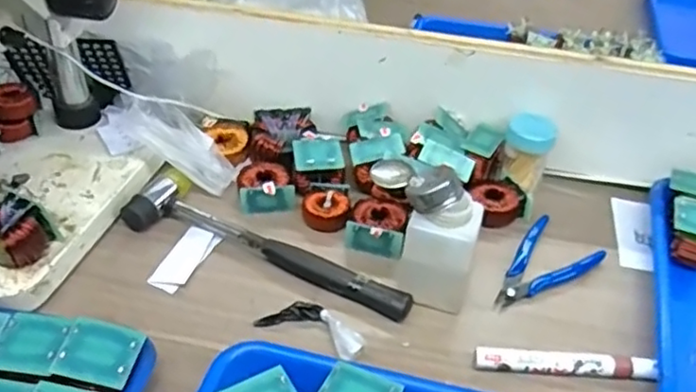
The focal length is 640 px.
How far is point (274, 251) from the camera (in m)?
0.54
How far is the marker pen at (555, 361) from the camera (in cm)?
47.6
